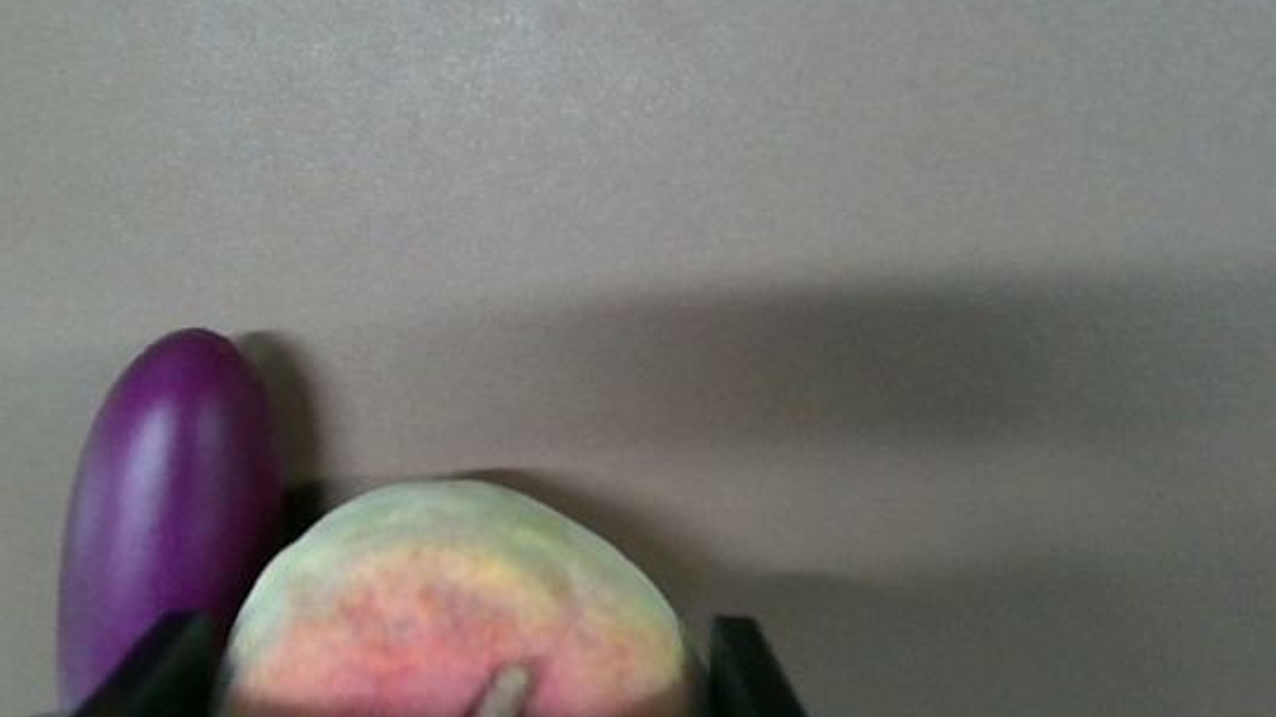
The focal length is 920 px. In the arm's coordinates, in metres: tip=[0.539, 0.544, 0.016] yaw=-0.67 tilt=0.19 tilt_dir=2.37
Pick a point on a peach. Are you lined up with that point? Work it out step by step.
Peach: pixel (456, 682)
Spot straight below the gripper: (467, 642)
Offset right in the image ~ 0.008 m
Offset up in the image ~ 0.011 m (measured parallel to the ground, though from here the point appears below the landing spot)
Image right, in the arm's axes = (cos(yaw), sin(yaw)) = (cos(-0.67), sin(-0.67)) = (0.784, -0.621)
Image up, in the arm's axes = (-sin(yaw), cos(yaw)) = (0.621, 0.784)
Move = offset right * image right + offset up * image up = 0.008 * (0.784, -0.621) + 0.011 * (0.621, 0.784) = (0.013, 0.004) m
Target = tip + move = (0.539, 0.544) + (0.013, 0.004) = (0.552, 0.548) m
Length of the move = sqrt(0.013**2 + 0.004**2) = 0.014 m
Lined up (within 0.02 m)? 0.014 < 0.02, so yes
